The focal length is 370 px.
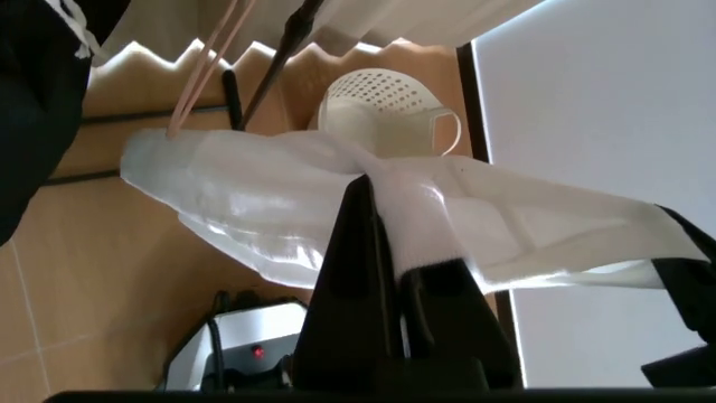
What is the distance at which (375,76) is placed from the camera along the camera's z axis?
116.9cm

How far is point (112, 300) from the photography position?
109.3cm

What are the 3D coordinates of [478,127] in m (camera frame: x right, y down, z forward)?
(0.544, -0.328, 1.610)

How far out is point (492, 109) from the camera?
4.970 feet

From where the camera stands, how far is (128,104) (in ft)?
3.722

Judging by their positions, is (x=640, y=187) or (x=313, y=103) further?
(x=313, y=103)

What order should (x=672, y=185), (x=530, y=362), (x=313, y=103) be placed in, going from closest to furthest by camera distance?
1. (x=672, y=185)
2. (x=313, y=103)
3. (x=530, y=362)

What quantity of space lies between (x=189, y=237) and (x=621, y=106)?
1398 mm

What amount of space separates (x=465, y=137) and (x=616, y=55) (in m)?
0.656

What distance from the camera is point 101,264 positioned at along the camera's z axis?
1084 mm

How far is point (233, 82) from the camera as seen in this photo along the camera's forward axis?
123.9cm

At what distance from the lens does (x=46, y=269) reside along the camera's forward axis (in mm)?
1031

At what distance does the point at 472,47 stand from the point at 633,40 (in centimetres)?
62.3

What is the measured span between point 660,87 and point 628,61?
0.118 m

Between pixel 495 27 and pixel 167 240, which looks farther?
pixel 495 27

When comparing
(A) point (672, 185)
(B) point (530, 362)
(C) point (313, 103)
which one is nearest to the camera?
(A) point (672, 185)

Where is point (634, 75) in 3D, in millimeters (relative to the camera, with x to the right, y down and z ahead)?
(805, -362, 1044)

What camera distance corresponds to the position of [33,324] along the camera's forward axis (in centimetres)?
101.7

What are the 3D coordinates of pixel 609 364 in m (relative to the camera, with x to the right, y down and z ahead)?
(0.906, 0.579, 1.291)

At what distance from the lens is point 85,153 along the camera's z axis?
1.085 m

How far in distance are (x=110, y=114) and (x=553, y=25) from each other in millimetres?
1450

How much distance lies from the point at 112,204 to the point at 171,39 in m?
0.520

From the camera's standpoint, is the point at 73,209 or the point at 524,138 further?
the point at 524,138
